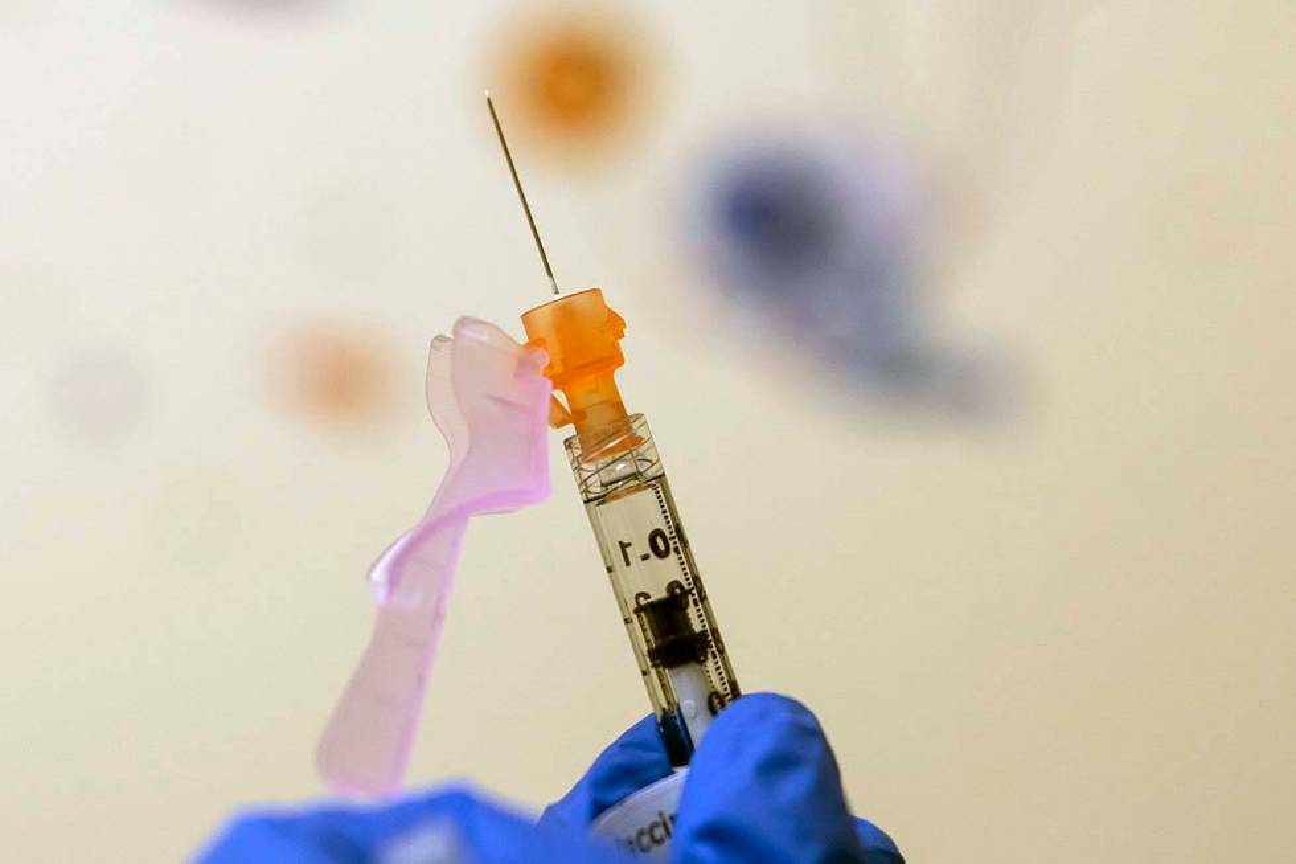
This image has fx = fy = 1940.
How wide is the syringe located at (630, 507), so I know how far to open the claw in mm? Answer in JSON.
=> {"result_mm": 8}
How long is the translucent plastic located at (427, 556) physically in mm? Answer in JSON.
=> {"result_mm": 40}
